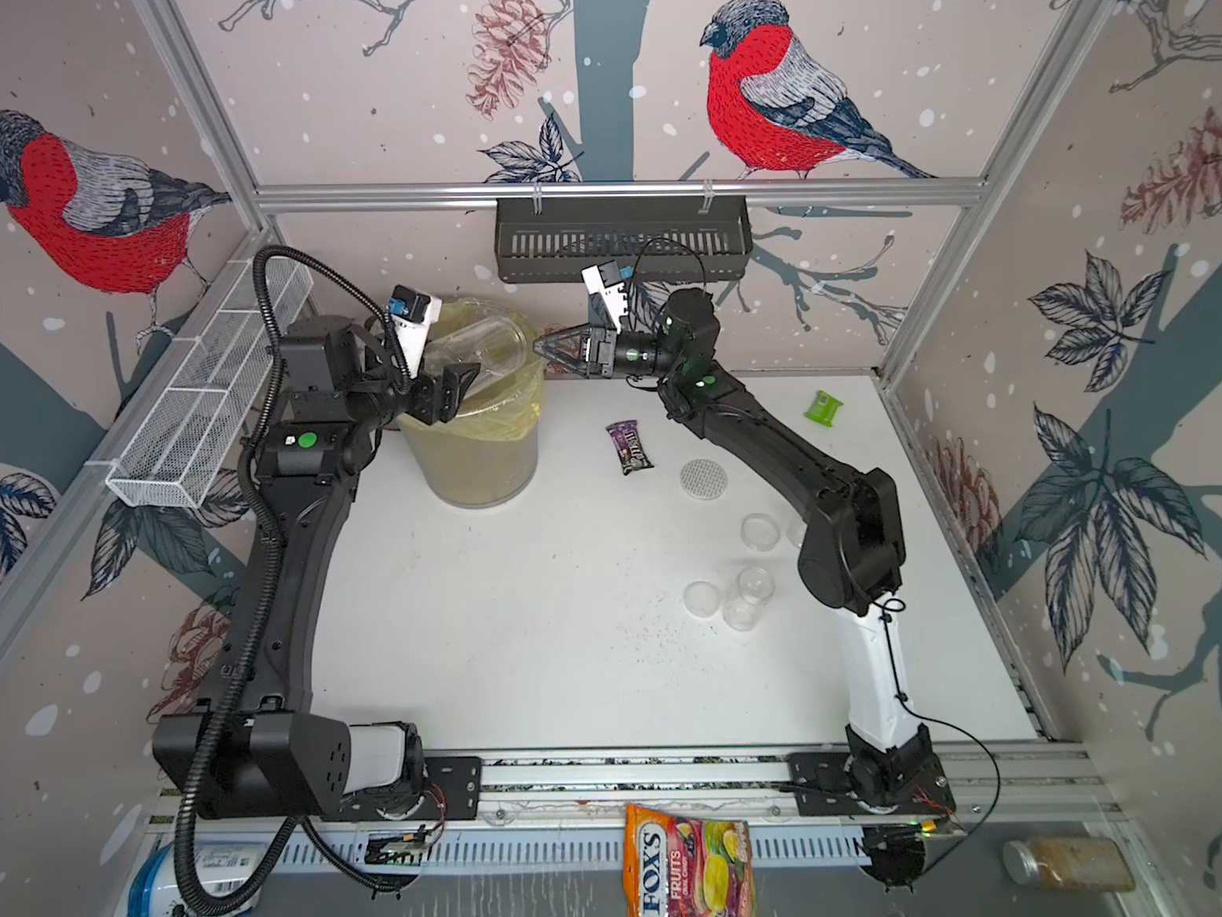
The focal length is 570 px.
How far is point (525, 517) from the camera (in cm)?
104.5
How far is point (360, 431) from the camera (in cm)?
53.4
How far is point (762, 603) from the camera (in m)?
0.811
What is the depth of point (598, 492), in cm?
104.9
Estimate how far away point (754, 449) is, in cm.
64.3
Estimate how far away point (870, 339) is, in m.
1.214
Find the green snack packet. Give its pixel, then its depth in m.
(822, 409), 1.158 m
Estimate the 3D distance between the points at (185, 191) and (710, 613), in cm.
99.9
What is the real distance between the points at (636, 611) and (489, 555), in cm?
26.6
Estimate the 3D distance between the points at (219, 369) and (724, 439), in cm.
70.7
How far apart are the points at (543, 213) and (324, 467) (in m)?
0.620
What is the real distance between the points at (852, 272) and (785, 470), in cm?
66.5
